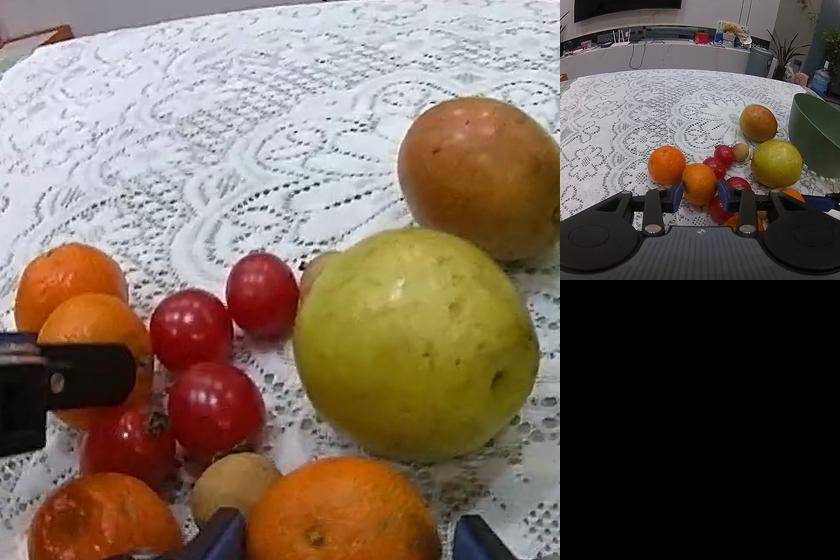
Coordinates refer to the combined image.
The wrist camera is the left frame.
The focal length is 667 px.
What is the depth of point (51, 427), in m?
0.229
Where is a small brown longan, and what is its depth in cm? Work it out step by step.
Position in the image: (234, 484)
Opposite edges: (197, 523), (262, 453)
Apparent span = √((262 − 197)² + (523 − 453)²) = 96 px
Physical span ≈ 2.7 cm
Distance = focal length × physical span ÷ apparent span = 667 × 2.7 ÷ 96 = 18.8 cm
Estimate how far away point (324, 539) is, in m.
0.129
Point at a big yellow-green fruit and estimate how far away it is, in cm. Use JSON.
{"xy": [414, 342], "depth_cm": 15.8}
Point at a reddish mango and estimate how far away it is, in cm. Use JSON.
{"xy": [485, 179], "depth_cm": 21.5}
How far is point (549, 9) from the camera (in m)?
0.445
